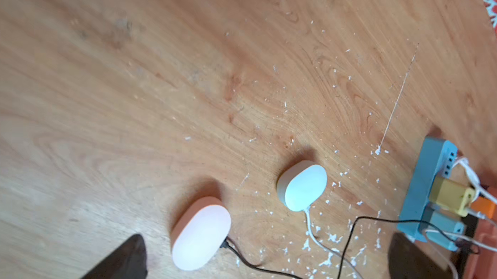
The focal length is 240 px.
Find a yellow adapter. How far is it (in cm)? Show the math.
Pixel: (451, 195)
Endpoints: (446, 209), (456, 182)
Size in pixels = √((456 − 446)² + (209 − 182)²) = 29 px
Actual size ≈ 4.1 cm
Distance = focal length × actual size / size in pixels = 240 × 4.1 / 29 = 33.9 cm
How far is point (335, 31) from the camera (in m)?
0.294
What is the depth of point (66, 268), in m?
0.188
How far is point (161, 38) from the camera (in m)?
0.204
